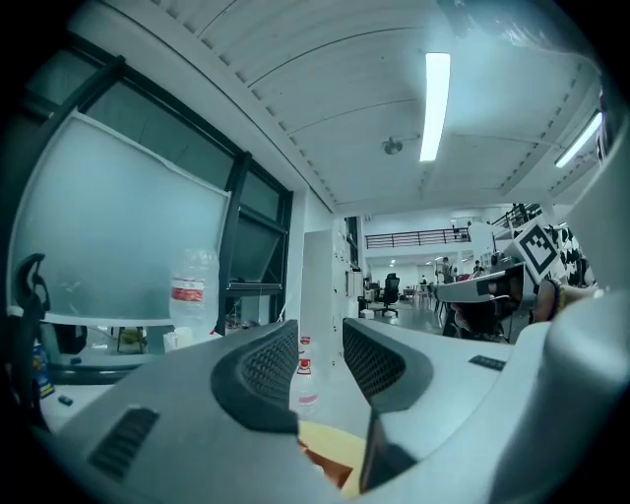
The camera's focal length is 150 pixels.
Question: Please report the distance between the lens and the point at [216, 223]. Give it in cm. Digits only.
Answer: 122.6

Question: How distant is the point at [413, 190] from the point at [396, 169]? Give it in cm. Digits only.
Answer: 77.9

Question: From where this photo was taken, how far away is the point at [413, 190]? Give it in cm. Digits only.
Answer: 246.2

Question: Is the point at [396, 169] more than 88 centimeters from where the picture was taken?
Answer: yes

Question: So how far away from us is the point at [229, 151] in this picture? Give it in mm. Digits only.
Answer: 1325

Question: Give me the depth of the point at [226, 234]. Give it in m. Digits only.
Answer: 1.236

